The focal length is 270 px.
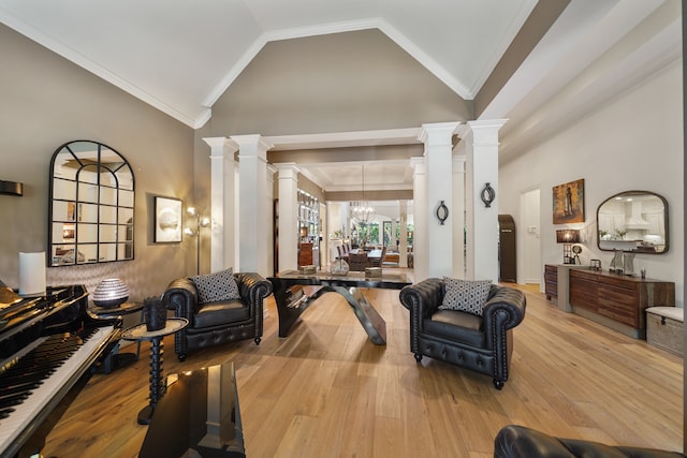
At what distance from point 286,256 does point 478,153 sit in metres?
4.24

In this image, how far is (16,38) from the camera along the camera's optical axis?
93.3 inches

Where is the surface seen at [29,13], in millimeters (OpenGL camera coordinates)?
(-2707, 1860, -2361)

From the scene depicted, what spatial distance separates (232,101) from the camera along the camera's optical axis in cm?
412

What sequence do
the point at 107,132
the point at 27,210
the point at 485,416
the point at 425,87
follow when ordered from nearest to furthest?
1. the point at 485,416
2. the point at 27,210
3. the point at 107,132
4. the point at 425,87

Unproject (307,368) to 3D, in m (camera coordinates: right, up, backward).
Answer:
(-0.35, -1.34, -2.63)

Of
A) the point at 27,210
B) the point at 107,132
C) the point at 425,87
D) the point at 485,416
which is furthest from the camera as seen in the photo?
the point at 425,87

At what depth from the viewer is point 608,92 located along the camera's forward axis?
3.88m

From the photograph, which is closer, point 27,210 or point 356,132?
point 27,210

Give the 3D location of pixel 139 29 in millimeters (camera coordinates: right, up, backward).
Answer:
(-2209, 2157, -2959)

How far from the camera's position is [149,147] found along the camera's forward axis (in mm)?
3617

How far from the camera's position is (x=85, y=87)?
2.88 metres

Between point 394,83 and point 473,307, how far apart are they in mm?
3007

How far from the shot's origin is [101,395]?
218cm

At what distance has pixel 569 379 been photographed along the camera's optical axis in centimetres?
245

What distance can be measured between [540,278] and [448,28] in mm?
5611

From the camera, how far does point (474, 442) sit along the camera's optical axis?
171cm

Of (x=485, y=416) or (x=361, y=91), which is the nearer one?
(x=485, y=416)

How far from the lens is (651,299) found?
10.7 feet

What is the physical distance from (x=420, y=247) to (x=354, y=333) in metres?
2.78

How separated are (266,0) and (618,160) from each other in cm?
528

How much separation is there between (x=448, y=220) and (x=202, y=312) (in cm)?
315
